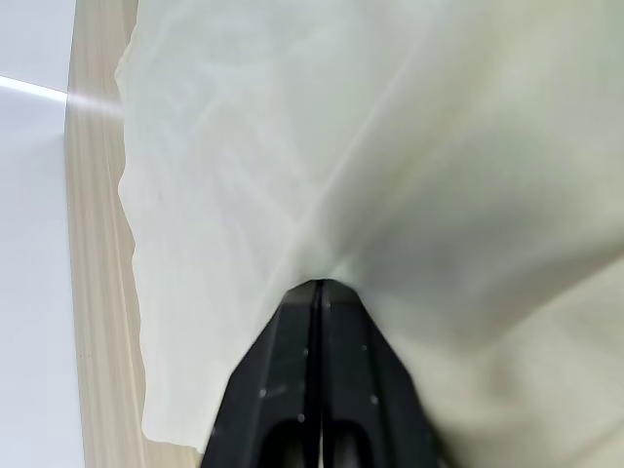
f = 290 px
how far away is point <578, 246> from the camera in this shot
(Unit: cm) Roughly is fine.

6 cm

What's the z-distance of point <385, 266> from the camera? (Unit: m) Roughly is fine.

0.08 m

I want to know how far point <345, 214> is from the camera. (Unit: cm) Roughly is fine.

9 cm

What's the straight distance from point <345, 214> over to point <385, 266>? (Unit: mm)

19 mm

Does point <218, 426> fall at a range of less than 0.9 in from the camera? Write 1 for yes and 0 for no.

0

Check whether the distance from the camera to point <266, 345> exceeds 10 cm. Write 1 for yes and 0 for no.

0

